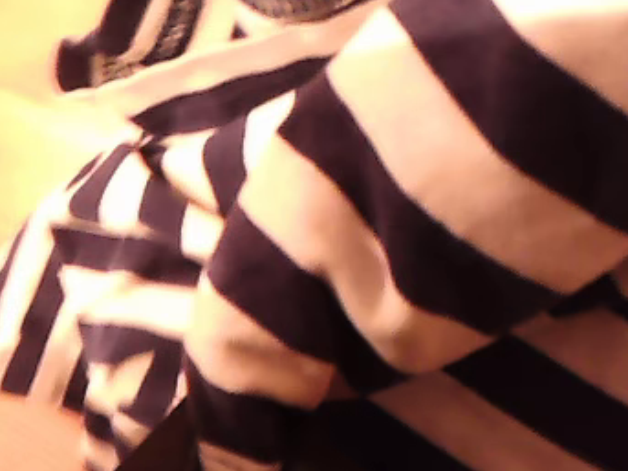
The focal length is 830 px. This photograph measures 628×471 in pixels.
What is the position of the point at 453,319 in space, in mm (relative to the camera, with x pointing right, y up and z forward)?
(17, -11, 108)

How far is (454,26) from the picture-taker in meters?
0.100

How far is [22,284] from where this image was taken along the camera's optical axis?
0.793ft

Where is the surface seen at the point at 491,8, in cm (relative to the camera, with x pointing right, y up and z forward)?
(2.0, 2.6, 9.8)

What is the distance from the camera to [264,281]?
0.102 meters

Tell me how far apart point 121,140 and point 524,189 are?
166mm

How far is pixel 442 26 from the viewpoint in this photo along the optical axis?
10.0cm

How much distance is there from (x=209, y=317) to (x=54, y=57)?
19.6 cm

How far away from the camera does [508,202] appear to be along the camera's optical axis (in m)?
0.102

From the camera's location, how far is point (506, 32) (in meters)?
0.098

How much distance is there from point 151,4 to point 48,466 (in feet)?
0.478

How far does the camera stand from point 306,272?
0.102 metres

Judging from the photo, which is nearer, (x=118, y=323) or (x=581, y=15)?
(x=581, y=15)

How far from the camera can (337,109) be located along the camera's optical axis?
0.341ft

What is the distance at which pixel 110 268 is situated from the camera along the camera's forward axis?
0.216 m

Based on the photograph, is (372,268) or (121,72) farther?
(121,72)

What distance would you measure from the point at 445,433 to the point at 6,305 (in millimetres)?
156

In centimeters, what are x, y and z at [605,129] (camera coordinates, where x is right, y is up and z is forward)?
(3.3, 1.2, 9.9)

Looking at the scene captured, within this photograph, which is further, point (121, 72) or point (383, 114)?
point (121, 72)

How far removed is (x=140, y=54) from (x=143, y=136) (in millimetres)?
25

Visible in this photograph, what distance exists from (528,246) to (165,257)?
0.120 m
